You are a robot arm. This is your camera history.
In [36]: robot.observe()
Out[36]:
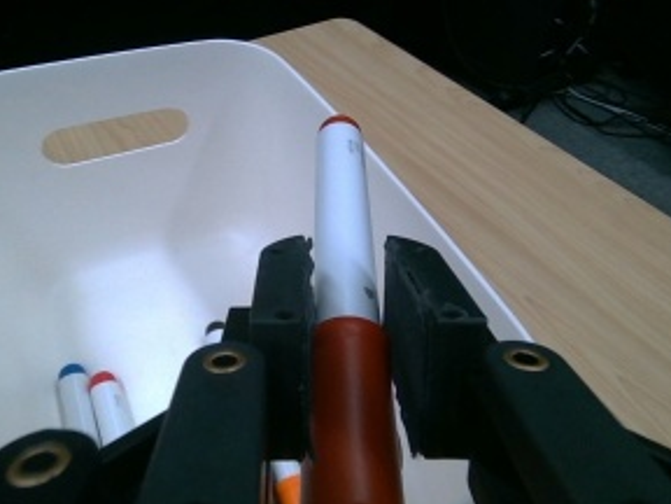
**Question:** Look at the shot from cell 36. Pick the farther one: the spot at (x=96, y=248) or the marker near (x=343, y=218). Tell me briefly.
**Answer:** The spot at (x=96, y=248), by depth.

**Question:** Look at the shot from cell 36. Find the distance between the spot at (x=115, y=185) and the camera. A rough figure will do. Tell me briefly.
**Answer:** Close to 305 millimetres.

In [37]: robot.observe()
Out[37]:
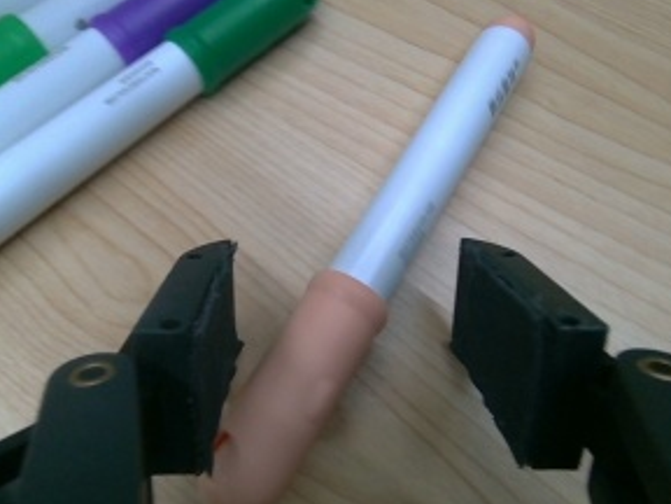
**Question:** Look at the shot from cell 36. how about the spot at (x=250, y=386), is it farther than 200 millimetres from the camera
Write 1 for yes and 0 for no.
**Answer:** 0

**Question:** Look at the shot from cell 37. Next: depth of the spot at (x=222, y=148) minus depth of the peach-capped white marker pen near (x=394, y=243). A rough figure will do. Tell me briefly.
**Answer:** The spot at (x=222, y=148) is farther by 21 millimetres.

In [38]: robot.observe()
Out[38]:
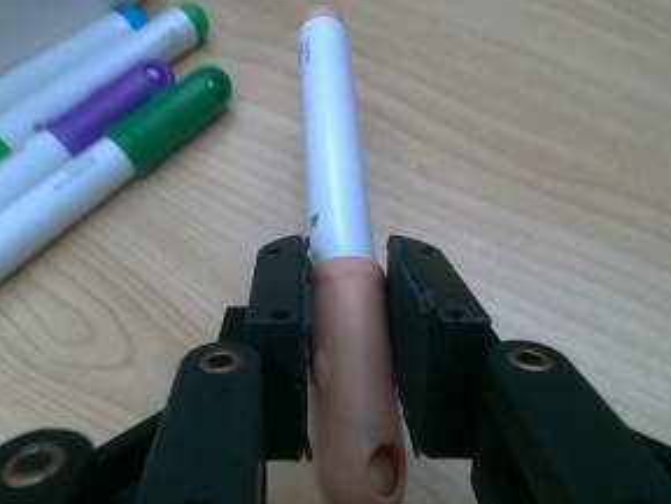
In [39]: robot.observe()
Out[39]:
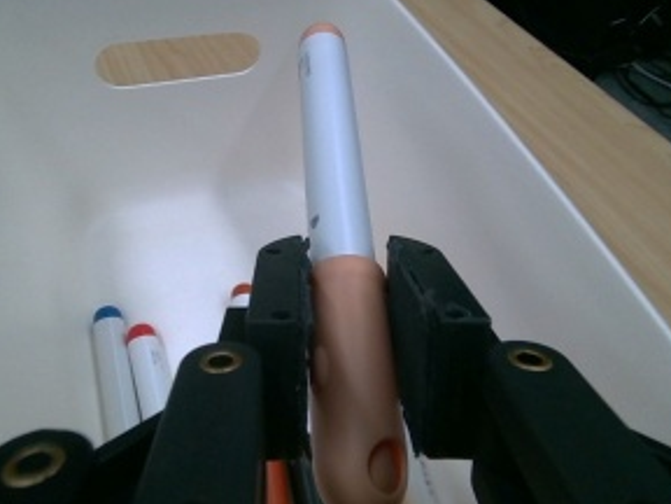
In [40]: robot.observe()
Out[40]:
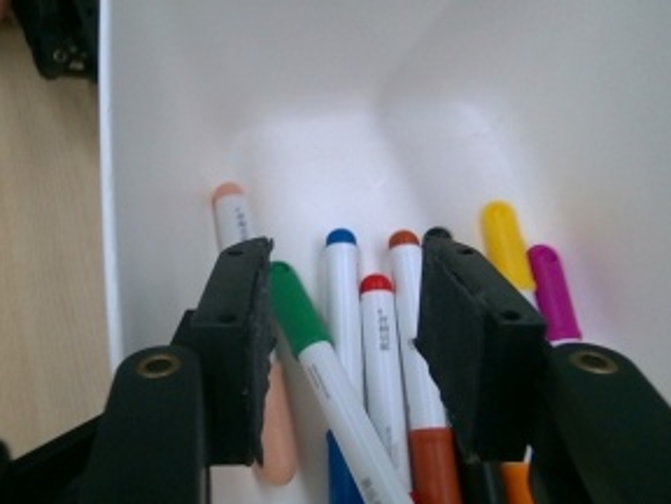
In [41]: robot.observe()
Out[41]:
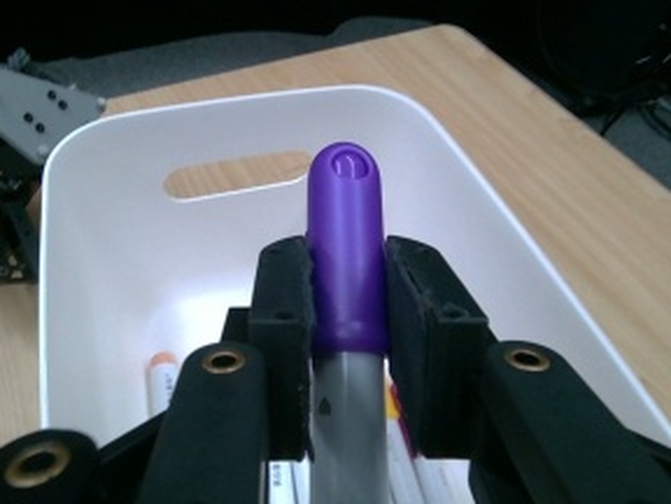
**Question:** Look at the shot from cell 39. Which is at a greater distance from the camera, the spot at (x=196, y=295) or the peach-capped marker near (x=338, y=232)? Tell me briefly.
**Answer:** The spot at (x=196, y=295).

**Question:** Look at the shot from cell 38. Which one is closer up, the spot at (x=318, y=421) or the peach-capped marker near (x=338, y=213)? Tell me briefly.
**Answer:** Pretty sure it's the spot at (x=318, y=421).

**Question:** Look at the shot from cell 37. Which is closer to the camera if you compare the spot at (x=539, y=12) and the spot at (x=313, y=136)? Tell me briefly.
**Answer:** The closer one is the spot at (x=313, y=136).

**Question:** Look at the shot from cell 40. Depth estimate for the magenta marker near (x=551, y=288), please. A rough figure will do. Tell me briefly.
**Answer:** Roughly 231 millimetres.

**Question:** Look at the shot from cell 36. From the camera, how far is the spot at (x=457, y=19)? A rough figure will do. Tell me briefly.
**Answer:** It's about 1551 millimetres away.

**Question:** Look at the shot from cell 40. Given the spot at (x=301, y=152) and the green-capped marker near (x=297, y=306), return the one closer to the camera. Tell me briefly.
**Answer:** Should be the green-capped marker near (x=297, y=306).

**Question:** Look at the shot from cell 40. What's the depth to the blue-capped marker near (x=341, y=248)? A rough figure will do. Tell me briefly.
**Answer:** It's roughly 232 millimetres from the lens.

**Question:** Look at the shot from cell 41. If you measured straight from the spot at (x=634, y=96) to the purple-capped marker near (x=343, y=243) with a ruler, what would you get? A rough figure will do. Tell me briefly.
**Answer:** Looks like 1906 millimetres.

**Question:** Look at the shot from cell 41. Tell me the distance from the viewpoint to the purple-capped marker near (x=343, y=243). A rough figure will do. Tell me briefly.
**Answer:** 95 millimetres, roughly.

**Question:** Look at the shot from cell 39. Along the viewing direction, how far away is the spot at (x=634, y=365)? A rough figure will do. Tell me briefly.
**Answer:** I'd say 150 millimetres.

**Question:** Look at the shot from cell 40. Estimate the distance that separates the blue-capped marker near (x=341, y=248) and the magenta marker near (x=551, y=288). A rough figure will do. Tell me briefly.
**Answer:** Approximately 95 millimetres.

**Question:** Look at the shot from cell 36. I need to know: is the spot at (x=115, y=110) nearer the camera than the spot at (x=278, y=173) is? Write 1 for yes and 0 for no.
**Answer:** 1

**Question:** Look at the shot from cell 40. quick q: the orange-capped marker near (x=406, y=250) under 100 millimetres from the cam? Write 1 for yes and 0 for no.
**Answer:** 0

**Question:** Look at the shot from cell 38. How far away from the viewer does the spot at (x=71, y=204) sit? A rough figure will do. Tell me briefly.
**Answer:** Looks like 142 millimetres.

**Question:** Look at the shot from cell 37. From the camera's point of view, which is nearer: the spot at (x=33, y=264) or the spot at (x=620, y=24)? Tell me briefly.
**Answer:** The spot at (x=33, y=264) is in front.

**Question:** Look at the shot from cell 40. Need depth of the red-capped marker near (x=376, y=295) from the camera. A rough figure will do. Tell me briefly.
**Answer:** Depth: 221 millimetres.

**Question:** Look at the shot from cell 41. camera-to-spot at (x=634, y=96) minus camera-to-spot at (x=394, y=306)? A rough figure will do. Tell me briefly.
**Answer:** 1579 millimetres more distance.

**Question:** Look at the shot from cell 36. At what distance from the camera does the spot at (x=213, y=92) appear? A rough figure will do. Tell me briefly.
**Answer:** The camera is 294 millimetres from the spot at (x=213, y=92).

